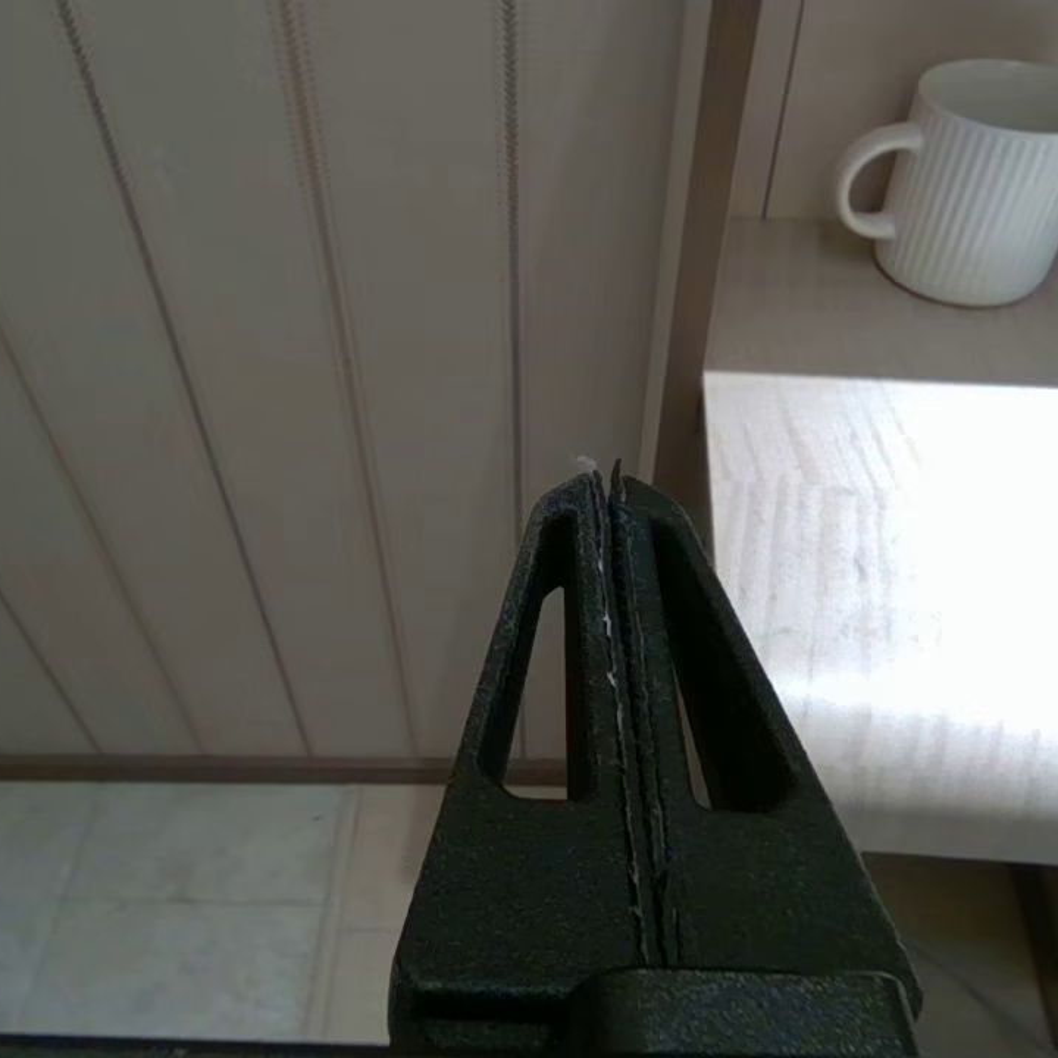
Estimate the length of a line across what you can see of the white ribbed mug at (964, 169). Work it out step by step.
Real size: about 12.4 cm
Edge pixels: (911, 290), (1013, 61)
Apparent size = sqrt((1013 - 911)^2 + (290 - 61)^2) = 251 px
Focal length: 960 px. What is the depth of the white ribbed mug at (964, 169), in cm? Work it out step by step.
Distance = focal length * real size / apparent size = 960 * 12.4 / 251 = 47.4 cm
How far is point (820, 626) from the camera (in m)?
0.36
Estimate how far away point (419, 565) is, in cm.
84.2
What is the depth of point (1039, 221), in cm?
46.2
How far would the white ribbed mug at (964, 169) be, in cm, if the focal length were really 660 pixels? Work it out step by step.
Distance = focal length * real size / apparent size = 660 * 12.4 / 251 = 32.6 cm
